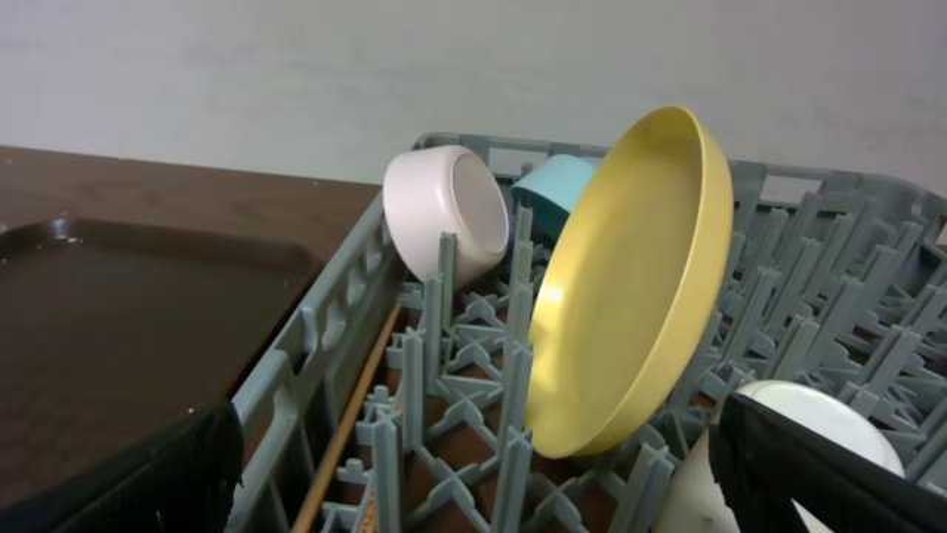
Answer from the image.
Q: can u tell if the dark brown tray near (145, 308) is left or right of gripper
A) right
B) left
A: B
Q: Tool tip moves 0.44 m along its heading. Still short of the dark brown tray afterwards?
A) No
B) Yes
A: A
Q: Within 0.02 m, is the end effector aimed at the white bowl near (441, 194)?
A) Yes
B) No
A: B
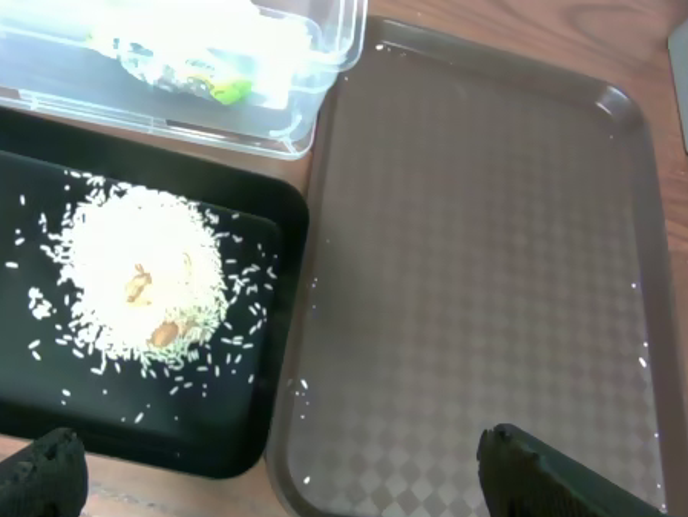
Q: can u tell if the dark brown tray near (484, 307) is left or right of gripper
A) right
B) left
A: A
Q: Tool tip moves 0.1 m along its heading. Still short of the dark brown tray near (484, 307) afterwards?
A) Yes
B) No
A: A
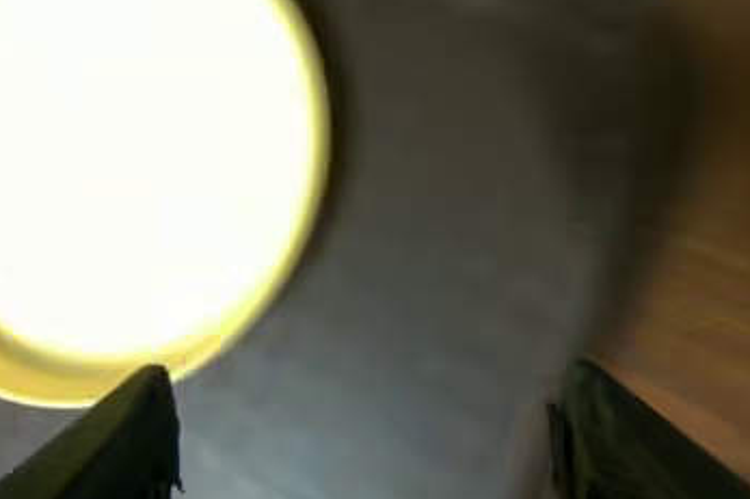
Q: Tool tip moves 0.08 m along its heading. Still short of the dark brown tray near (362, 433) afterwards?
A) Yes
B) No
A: A
